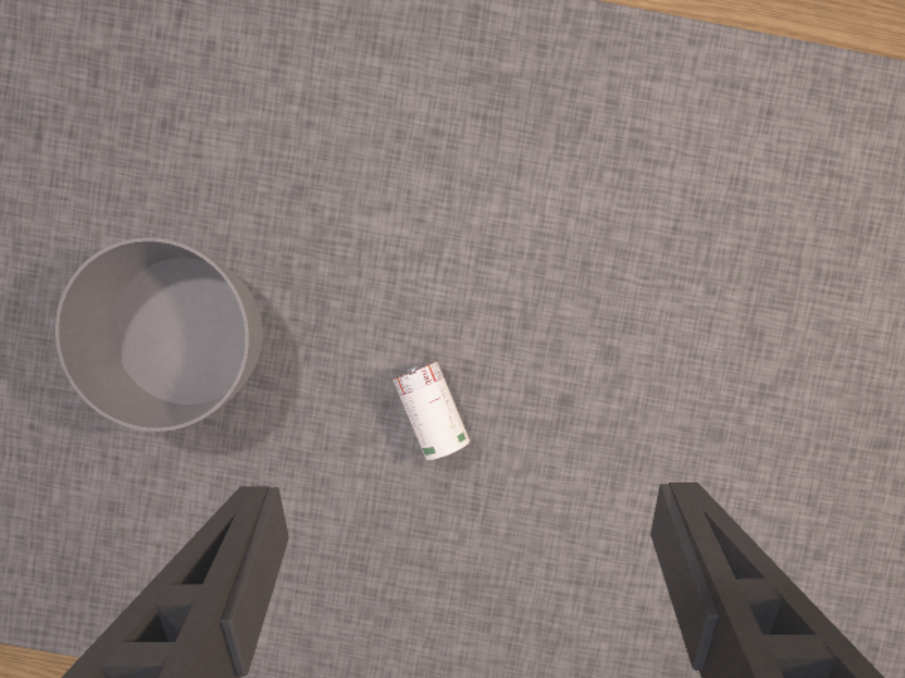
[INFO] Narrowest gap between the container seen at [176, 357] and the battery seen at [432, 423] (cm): 9
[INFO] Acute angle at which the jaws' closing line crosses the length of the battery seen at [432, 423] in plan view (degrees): 68
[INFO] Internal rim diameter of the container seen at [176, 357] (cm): 12
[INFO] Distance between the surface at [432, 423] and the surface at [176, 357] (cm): 19
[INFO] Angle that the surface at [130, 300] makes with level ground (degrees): 0
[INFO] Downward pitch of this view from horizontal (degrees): 86
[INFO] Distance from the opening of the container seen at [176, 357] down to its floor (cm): 5
